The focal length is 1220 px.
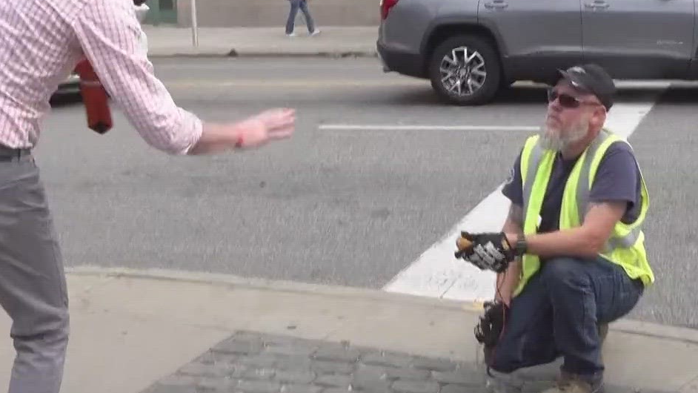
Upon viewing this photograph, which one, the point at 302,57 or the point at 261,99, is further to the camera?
the point at 302,57

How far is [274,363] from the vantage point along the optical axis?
5.00m

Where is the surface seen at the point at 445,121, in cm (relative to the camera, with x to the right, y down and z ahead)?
(94, -73, 1178)

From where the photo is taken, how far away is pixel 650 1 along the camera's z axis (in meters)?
12.3

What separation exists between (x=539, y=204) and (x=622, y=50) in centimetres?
822

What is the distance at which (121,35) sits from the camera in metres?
3.20

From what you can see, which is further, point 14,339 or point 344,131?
point 344,131

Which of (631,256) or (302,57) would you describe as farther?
(302,57)

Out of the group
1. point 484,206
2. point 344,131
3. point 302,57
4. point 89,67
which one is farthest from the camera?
point 302,57

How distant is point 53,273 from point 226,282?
281cm

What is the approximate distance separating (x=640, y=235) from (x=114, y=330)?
7.80 ft

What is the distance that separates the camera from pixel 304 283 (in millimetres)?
6301

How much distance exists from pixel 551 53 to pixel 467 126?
173cm

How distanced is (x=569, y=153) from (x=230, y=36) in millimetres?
22199

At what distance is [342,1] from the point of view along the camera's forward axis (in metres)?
27.8

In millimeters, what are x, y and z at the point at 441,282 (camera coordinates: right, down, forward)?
(490, 450, 6402)

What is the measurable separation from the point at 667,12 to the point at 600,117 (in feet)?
27.1

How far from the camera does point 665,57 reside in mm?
12225

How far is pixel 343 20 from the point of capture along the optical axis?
91.6 feet

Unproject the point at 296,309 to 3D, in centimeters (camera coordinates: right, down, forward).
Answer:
(-24, 53, 573)

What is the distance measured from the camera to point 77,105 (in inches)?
568

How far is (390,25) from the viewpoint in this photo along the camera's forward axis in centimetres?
1315

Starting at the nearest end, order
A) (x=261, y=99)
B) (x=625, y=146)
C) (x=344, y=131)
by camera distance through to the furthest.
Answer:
(x=625, y=146) → (x=344, y=131) → (x=261, y=99)
